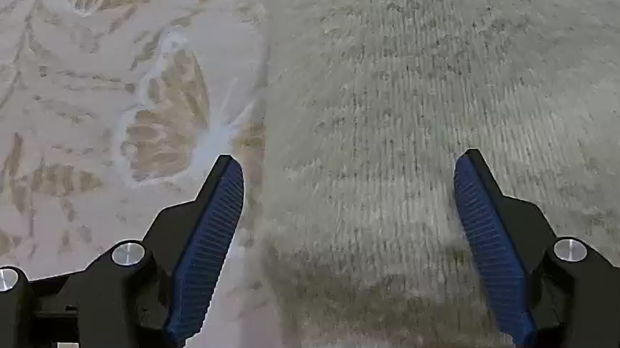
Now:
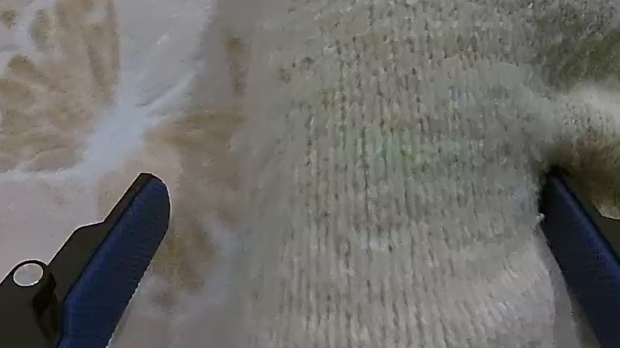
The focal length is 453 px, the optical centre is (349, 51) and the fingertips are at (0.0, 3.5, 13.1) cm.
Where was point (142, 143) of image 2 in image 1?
[229, 146]
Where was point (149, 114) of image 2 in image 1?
[231, 128]
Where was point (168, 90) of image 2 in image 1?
[241, 111]
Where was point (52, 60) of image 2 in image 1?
[165, 108]
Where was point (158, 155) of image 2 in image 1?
[239, 152]
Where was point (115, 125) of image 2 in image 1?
[211, 139]
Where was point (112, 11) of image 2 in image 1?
[199, 70]
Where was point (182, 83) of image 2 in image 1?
[249, 106]
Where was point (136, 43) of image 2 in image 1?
[217, 87]
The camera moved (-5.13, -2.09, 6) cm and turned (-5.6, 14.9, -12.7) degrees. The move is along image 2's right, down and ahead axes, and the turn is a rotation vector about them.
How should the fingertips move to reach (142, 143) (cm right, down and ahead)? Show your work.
In image 1: (229, 146)
Lens distortion: noticeable, but triangulation still works here
Without the rotation = (229, 146) rotated by (5.6, -14.9, 12.7) degrees = (78, 64)
Parallax in y = 64 - 143 = -79 px
Pixels from centre = 64 - 51 = 13 px
Depth = (focal length × move down - pixels from centre × move ahead) / parallax = (453 × (-2.09) - 13 × 6) / (-79) = (-946.77 - 78) / (-79) = -1024.77 / (-79) = 13.0 cm
Right of the camera ≈ -6.6 cm
Down from the camera ≈ 2.9 cm
From the fingertips = (right, down, depth) - fingertips = (-6.6, 2.9, 13.0) - (0.0, 3.5, 13.1) = (-6.6, -0.6, -0.1) cm
Would closing now pinch that exact spot? no
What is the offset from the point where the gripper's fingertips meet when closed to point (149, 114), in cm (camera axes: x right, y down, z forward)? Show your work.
In image 1: (231, 128)
Lens distortion: noticeable, but triangulation still works here
Without the rotation = (231, 128) rotated by (5.6, -14.9, 12.7) degrees = (84, 45)
Parallax in y = 45 - 114 = -69 px
Pixels from centre = 45 - 51 = -6 px
Depth = (focal length × move down - pixels from centre × move ahead) / parallax = (453 × (-2.09) - (-6) × 6) / (-69) = (-946.77 - (-36)) / (-69) = -910.77 / (-69) = 13.2 cm
Right of the camera ≈ -6.3 cm
Down from the camera ≈ 2.0 cm
From the fingertips = (right, down, depth) - fingertips = (-6.3, 2.0, 13.2) - (0.0, 3.5, 13.1) = (-6.3, -1.5, 0.1) cm
Would closing now pinch that exact spot? no
